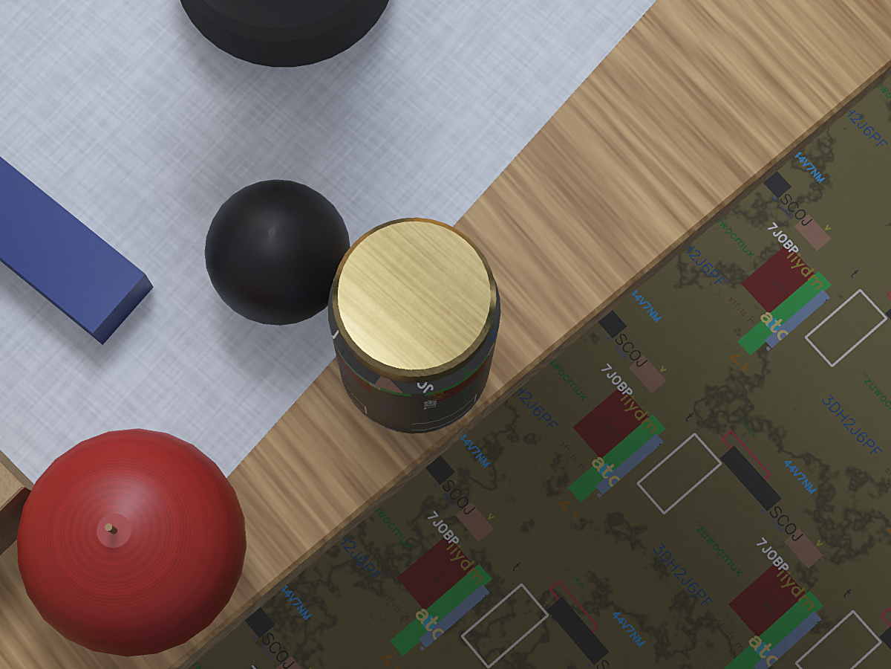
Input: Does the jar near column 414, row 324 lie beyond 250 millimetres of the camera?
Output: Yep
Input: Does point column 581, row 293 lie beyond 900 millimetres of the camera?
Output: Nope
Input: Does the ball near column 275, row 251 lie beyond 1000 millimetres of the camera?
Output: Nope
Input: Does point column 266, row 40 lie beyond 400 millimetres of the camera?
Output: Yep
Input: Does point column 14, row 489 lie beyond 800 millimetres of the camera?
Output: Nope
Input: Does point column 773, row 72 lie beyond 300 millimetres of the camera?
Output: Yep
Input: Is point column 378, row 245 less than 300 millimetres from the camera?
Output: Nope
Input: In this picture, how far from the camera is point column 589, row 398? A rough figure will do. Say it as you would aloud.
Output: One thousand five hundred twenty-four millimetres
